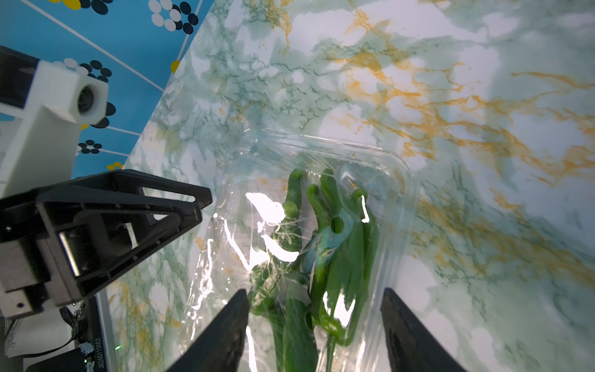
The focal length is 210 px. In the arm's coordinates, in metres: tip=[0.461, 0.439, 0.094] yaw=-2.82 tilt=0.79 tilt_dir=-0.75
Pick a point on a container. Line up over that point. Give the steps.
Container: pixel (315, 285)
Going straight down, the gripper lands at: (337, 282)
Error right in the picture: about -0.016 m
Error up in the picture: about -0.004 m
Picture right, in the arm's axes = (cos(yaw), sin(yaw)) = (cos(-2.82), sin(-2.82)) = (-0.949, -0.316)
Picture up, in the arm's axes = (-sin(yaw), cos(yaw)) = (0.316, -0.949)
Move = error right * picture right + error up * picture up = -0.016 * (-0.949, -0.316) + (-0.004) * (0.316, -0.949) = (0.014, 0.009) m
Target = tip + move = (0.461, 0.439) + (0.014, 0.009) = (0.475, 0.448) m
Distance to move = sqrt(0.014^2 + 0.009^2) = 0.017 m
Lined up to begin with (within 0.02 m)? 0.017 < 0.02, so yes
